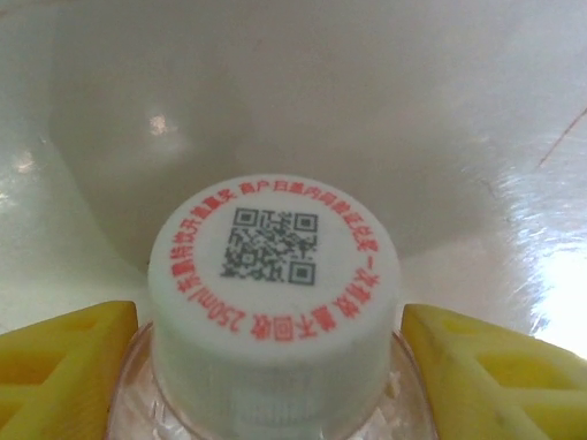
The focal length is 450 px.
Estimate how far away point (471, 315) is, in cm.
11.8
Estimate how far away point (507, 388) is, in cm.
6.1
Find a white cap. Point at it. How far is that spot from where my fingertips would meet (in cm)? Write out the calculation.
Where the fingertips would meet: at (271, 325), depth ≈ 9.4 cm
White cap: at (275, 272), depth ≈ 6.7 cm
Ahead = object depth - fingertip depth = 6.7 - 9.4 = -2.7 cm
Right of the fingertips ≈ 0.0 cm
Down from the fingertips ≈ -1.8 cm
Straight-line distance = sqrt(ahead^2 + right^2 + down^2) = sqrt((-2.7)^2 + 0.0^2 + (-1.8)^2) = 3.2 cm
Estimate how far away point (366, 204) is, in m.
0.09
